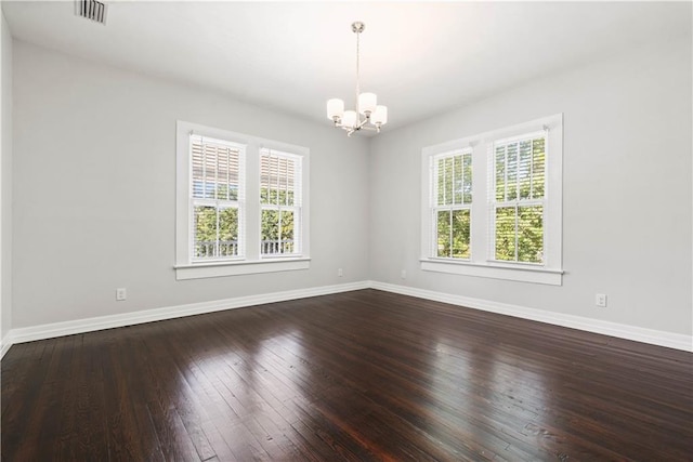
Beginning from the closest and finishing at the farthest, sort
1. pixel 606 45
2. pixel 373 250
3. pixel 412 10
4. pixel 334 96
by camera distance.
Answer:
1. pixel 412 10
2. pixel 606 45
3. pixel 334 96
4. pixel 373 250

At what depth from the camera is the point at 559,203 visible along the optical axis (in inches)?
149

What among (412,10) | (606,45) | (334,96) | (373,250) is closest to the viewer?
(412,10)

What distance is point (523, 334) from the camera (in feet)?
11.2

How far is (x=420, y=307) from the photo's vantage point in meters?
4.59

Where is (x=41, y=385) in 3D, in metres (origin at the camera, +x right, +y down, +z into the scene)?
(-2.12, 1.08, 2.26)

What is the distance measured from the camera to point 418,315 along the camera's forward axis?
418cm

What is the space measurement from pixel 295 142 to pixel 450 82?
2.47 metres

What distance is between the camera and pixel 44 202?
3.28 m

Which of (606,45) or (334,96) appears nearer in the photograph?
(606,45)

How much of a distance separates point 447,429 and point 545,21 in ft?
11.0

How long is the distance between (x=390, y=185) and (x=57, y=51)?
4.66m

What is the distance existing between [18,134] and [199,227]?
1912 mm

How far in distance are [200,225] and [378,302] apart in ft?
9.05

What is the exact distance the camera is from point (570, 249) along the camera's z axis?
371cm

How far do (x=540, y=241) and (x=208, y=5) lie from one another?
4.27 m

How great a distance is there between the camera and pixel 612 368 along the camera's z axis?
8.46 feet

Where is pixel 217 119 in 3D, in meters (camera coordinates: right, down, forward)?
(-1.76, -1.51, 4.41)

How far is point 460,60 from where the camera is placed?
350 cm

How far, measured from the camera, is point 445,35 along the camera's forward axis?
3.06 metres

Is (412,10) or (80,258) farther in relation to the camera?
(80,258)

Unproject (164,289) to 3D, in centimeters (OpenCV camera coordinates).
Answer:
(-224, 72, 398)
